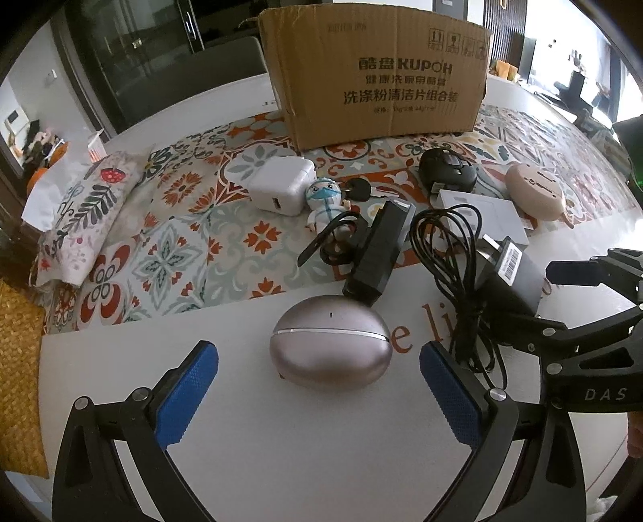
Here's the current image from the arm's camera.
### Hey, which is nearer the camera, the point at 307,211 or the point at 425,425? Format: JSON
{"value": "point at 425,425"}

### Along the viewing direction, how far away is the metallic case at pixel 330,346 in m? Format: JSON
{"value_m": 0.113}

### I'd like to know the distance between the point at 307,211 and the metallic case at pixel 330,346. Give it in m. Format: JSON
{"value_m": 0.117}

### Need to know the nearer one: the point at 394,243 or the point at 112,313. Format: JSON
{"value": "point at 394,243"}

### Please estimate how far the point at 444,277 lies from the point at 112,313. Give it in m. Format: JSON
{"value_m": 0.268}

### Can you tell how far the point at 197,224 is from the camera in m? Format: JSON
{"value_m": 0.202}

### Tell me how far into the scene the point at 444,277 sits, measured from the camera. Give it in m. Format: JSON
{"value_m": 0.128}

